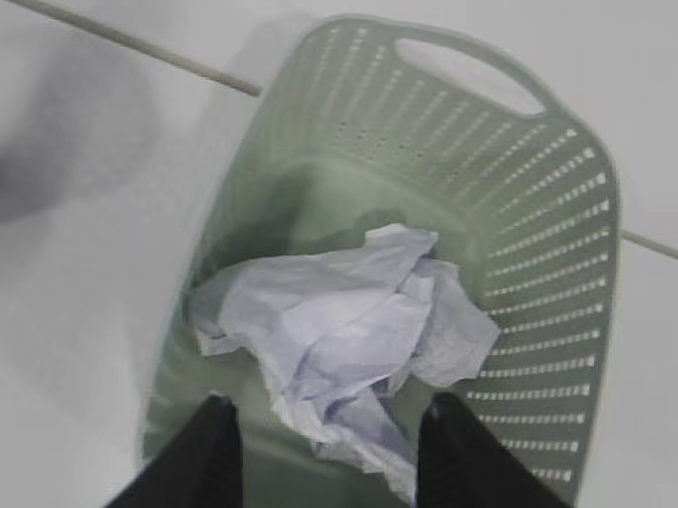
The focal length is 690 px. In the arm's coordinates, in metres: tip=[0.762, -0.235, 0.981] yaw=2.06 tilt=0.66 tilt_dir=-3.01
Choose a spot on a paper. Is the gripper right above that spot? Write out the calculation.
Paper: pixel (346, 331)
Spot straight below the gripper: (202, 406)
Offset right in the image ≈ 0.048 m
Offset up in the image ≈ 0.029 m
Image right, in the arm's axes = (cos(yaw), sin(yaw)) = (cos(2.06), sin(2.06)) = (-0.470, 0.883)
Image up, in the arm's axes = (-sin(yaw), cos(yaw)) = (-0.883, -0.470)
Move = offset right · image right + offset up · image up = 0.048 · (-0.470, 0.883) + 0.029 · (-0.883, -0.470) = (-0.048, 0.029) m
Target = tip + move = (0.762, -0.235) + (-0.048, 0.029) = (0.714, -0.206) m
Distance to move = √((-0.048)² + 0.029²) = 0.056 m
Lined up (within 0.02 m)? 0.056 ≥ 0.02, so no
